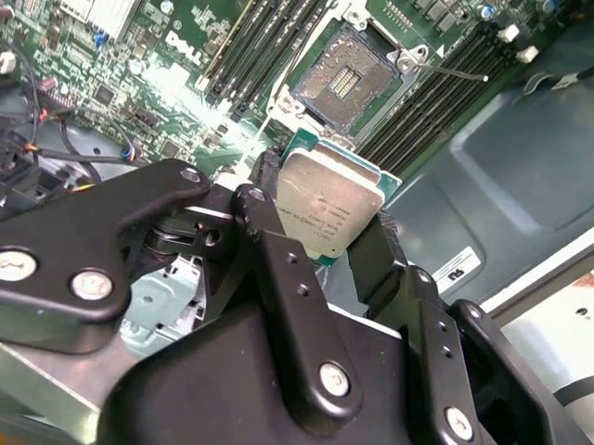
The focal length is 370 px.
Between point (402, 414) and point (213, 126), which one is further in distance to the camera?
point (213, 126)

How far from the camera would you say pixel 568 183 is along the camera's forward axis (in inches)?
7.13

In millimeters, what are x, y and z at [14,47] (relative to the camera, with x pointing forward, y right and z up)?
(245, -189, 116)

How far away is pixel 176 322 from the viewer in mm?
283

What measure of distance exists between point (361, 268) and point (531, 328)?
321mm

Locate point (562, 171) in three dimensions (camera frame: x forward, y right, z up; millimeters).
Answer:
(187, 138, 25)

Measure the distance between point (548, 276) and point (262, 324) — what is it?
14.1cm

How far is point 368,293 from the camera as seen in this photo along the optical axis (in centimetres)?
13.5

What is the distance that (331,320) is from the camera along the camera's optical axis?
0.076 m

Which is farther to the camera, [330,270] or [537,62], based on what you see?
[330,270]

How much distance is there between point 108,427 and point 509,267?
18.1cm

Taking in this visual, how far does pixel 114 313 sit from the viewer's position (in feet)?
0.199

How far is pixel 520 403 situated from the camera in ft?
0.295

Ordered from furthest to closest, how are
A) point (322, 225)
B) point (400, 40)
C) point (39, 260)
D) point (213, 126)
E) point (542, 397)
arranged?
point (213, 126) → point (400, 40) → point (322, 225) → point (542, 397) → point (39, 260)

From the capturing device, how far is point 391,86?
0.846ft

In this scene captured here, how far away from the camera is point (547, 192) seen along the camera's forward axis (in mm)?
188

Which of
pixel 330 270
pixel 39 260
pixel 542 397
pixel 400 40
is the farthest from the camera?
pixel 330 270

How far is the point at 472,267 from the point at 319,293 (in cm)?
14.6

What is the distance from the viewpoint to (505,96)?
25.8 cm

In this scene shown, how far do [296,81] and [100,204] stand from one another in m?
0.203

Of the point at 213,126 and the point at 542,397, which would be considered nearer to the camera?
the point at 542,397

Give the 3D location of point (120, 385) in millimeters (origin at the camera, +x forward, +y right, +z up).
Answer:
(56, -27, -26)

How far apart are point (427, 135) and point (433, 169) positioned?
0.084 ft
